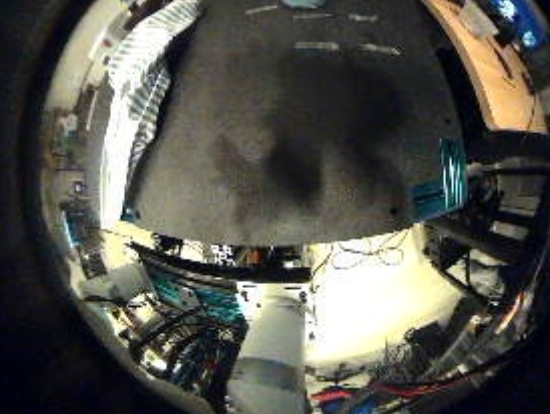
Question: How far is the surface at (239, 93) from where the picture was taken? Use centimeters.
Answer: Along the camera's viewing axis, the surface at (239, 93) is 13.6 cm out.

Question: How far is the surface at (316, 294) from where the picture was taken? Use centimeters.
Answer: Along the camera's viewing axis, the surface at (316, 294) is 110.7 cm out.

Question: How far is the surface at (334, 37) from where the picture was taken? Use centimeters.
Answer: Along the camera's viewing axis, the surface at (334, 37) is 9.1 cm out.

